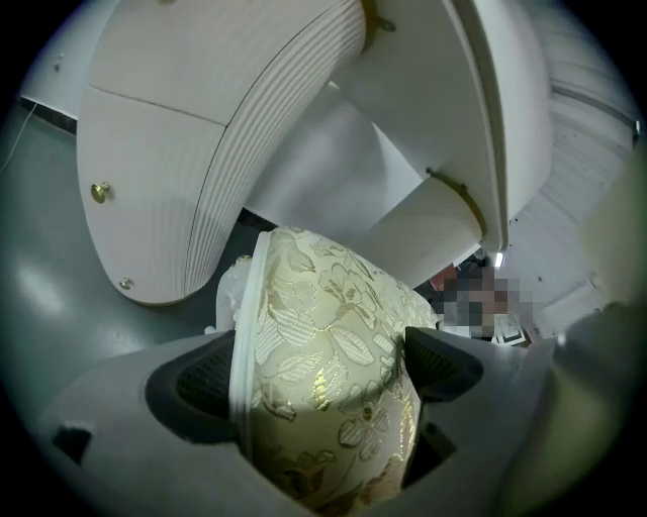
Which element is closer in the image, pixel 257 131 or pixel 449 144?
pixel 257 131

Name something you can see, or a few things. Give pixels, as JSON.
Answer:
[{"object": "cushion", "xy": [324, 375]}]

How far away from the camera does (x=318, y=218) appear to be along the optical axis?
793 millimetres

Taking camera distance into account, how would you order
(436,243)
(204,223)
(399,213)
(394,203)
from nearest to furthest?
(204,223) < (436,243) < (399,213) < (394,203)

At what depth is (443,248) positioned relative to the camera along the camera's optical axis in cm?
37.7

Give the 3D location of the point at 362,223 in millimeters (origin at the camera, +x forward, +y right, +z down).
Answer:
(852, 217, -189)

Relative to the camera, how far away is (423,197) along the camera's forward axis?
1.317 feet

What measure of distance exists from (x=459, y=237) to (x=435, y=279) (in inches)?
50.47

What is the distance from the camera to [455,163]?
0.273 meters

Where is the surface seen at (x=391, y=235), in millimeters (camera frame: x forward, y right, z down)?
(456, 211, -66)

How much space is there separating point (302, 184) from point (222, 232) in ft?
1.498

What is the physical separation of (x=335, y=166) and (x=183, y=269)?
0.650 meters

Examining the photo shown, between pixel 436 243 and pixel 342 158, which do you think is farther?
pixel 342 158

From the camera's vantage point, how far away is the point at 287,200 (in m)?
0.694

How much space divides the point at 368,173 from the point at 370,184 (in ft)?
0.191

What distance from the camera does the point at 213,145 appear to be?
13.1cm

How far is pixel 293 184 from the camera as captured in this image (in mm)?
642

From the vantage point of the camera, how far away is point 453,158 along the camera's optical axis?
10.45 inches
